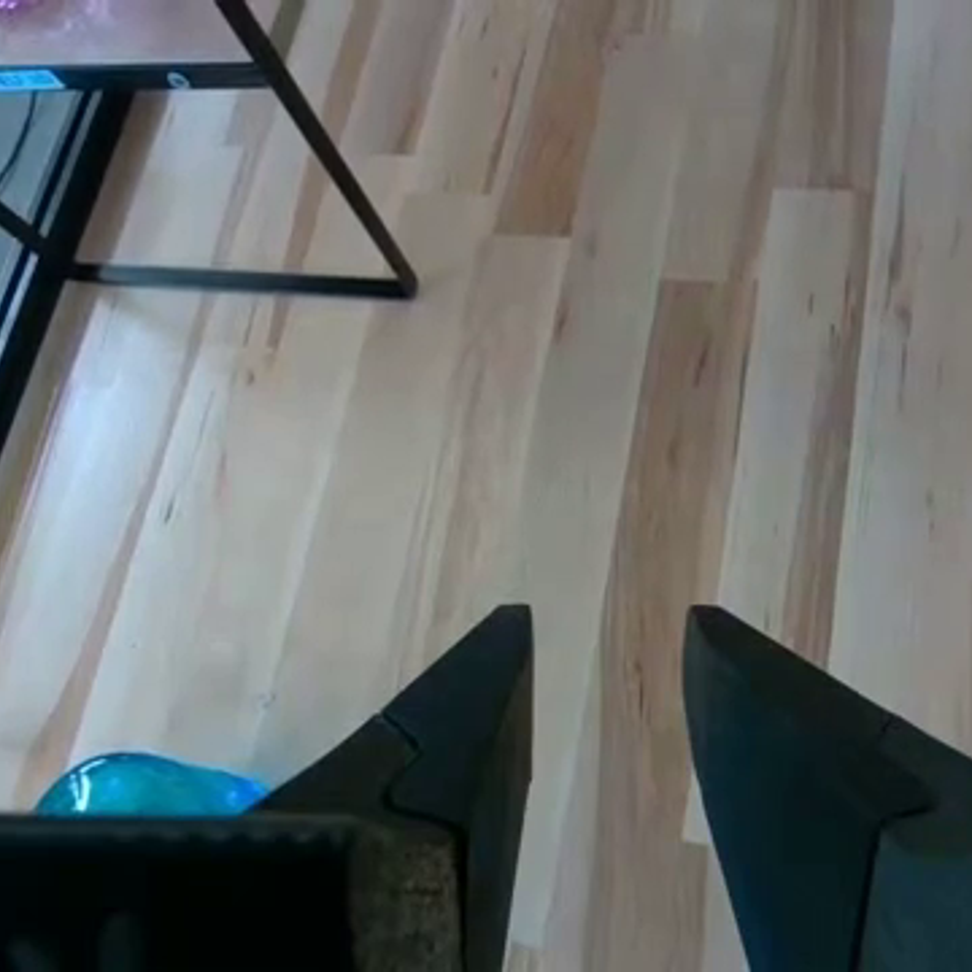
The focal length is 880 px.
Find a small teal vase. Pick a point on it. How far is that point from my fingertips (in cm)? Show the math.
Where the fingertips would meet: pixel (621, 646), depth: about 11.0 cm
Small teal vase: pixel (122, 784), depth: about 29.1 cm
Ahead = object depth - fingertip depth = 29.1 - 11.0 = 18.1 cm
Right of the fingertips: about -15.0 cm
Down from the fingertips: about 7.8 cm
Straight-line distance = sqrt(ahead^2 + right^2 + down^2) = sqrt(18.1^2 + (-15.0)^2 + 7.8^2) = 24.8 cm
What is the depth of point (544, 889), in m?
0.32
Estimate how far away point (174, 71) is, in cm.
29.2
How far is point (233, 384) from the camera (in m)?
0.42
